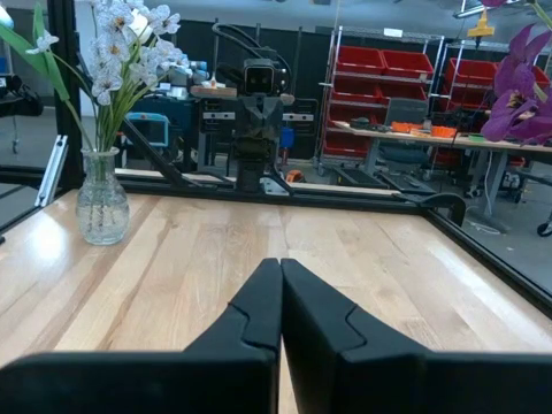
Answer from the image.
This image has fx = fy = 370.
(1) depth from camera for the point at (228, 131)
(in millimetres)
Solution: Its depth is about 709 mm.
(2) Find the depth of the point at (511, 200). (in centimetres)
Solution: Estimated at 420.0 cm.
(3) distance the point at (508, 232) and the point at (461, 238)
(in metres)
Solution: Around 3.101 m.
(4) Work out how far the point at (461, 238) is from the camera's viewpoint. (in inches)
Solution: Its depth is about 26.0 in.
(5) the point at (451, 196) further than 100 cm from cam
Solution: no
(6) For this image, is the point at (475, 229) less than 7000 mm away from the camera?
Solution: yes
